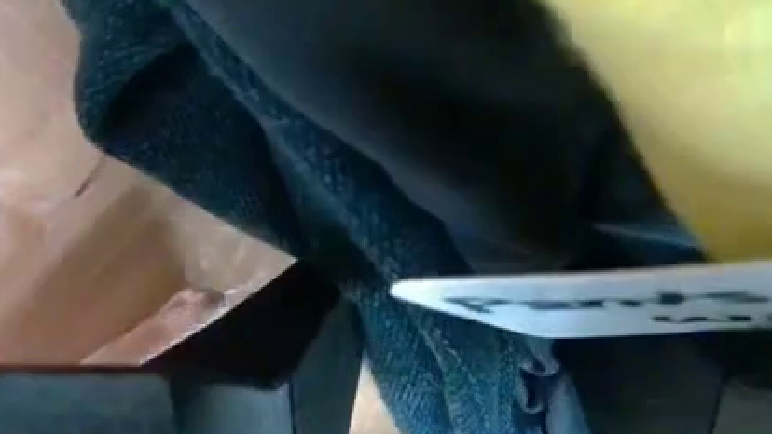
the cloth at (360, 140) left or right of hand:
Left
